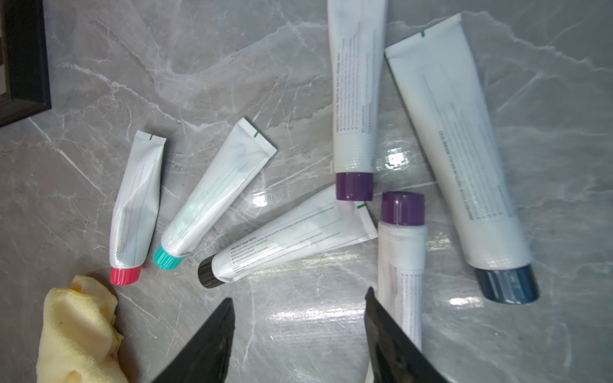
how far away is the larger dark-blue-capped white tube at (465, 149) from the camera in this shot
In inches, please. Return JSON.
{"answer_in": 5.1}
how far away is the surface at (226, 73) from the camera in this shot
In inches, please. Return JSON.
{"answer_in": 8.5}
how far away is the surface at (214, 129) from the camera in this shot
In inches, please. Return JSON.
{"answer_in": 8.8}
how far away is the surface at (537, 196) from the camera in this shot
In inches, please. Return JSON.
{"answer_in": 5.4}
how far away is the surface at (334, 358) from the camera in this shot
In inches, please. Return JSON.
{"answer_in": 7.4}
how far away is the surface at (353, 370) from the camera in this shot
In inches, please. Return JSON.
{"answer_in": 7.1}
